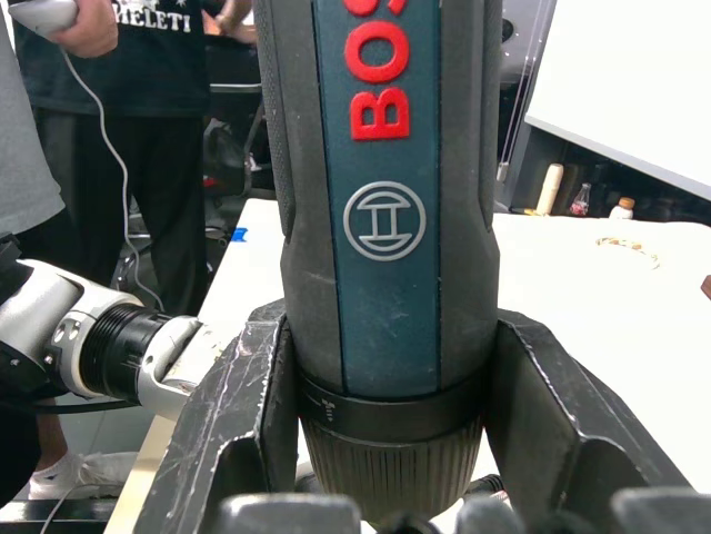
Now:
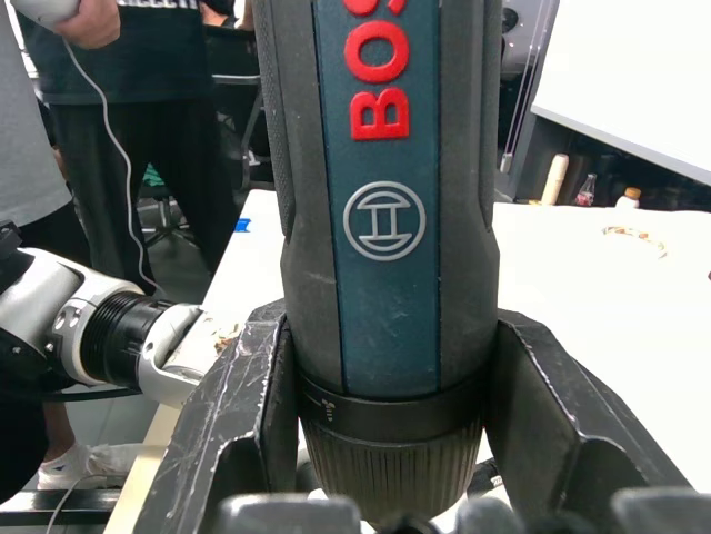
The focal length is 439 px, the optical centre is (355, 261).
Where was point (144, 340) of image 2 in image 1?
[144, 353]
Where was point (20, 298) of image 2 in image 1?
[19, 311]
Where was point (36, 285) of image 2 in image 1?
[35, 297]
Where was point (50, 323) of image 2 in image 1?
[49, 335]
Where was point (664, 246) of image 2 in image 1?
[658, 257]
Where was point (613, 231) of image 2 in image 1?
[607, 242]
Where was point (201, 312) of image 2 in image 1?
[201, 324]
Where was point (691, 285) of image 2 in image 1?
[684, 296]
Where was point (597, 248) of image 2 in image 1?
[591, 259]
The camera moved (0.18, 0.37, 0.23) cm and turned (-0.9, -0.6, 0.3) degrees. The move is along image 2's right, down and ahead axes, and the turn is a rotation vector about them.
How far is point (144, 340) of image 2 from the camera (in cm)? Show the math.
Same point in image 1: (144, 353)
Lens distortion: small
With the camera's turn undone = (144, 353) rotated by (0.9, 0.6, -0.3) degrees = (151, 346)
Shift in x = 151 − 144 = 7 px, too small to triangulate
Depth by eye ≈ 24.0 cm
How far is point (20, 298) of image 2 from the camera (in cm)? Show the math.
Same point in image 1: (19, 311)
Lens distortion: small
With the camera's turn undone = (19, 311) rotated by (0.9, 0.6, -0.3) degrees = (27, 305)
Shift in x = 27 − 20 = 7 px, too small to triangulate
Depth by eye ≈ 24.9 cm
